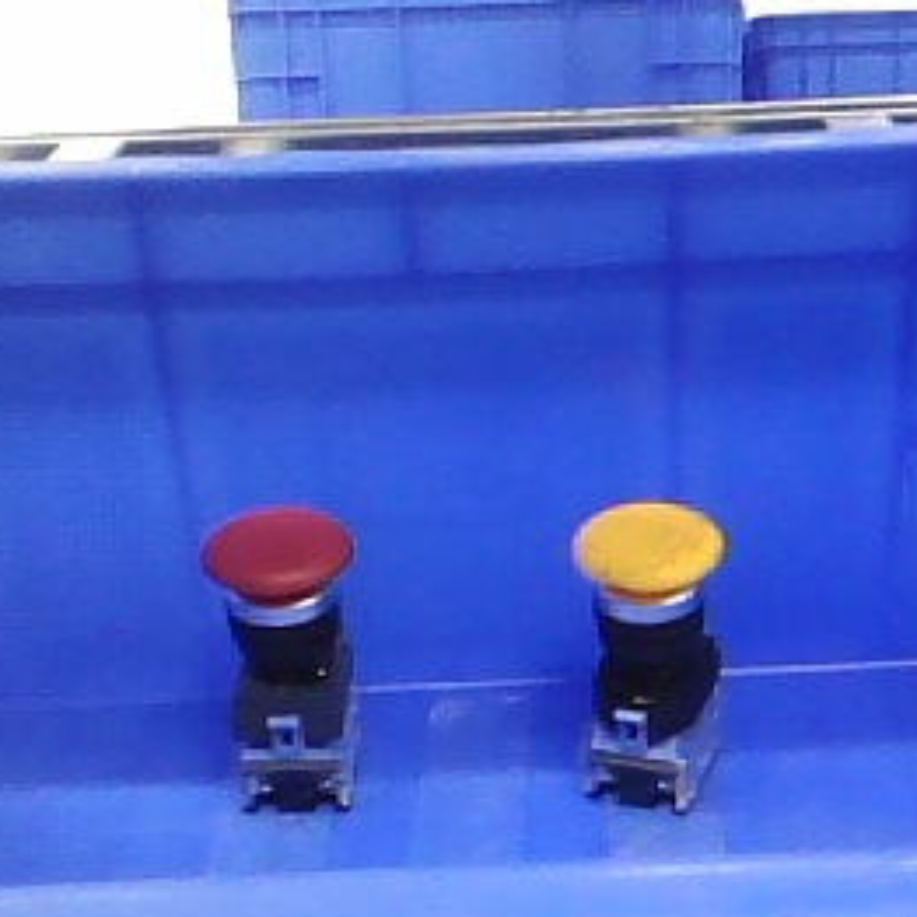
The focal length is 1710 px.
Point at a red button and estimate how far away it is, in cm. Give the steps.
Position in the image: (281, 554)
Edges: (204, 568), (356, 543)
Size in the image = √((356 - 204)² + (568 - 543)²) = 154 px
Real size ≈ 3.8 cm
Distance = focal length · real size / size in the image = 1710 · 3.8 / 154 = 42.2 cm
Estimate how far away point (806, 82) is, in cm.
135.4
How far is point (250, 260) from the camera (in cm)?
43.7
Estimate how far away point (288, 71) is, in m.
1.180
